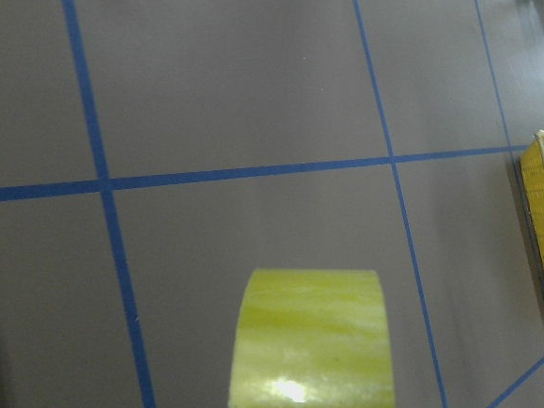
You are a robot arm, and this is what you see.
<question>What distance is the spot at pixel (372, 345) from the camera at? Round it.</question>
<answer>0.14 meters</answer>
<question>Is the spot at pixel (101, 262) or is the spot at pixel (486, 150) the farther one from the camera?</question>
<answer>the spot at pixel (486, 150)</answer>
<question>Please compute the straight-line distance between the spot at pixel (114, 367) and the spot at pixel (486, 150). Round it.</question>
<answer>0.72 meters</answer>
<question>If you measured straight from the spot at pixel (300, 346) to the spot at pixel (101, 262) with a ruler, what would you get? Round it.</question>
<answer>0.26 meters</answer>
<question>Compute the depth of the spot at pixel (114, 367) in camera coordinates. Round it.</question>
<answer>0.34 meters</answer>
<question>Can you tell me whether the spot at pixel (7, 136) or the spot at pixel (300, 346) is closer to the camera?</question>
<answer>the spot at pixel (300, 346)</answer>
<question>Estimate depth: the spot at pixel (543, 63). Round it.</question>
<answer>1.05 meters</answer>
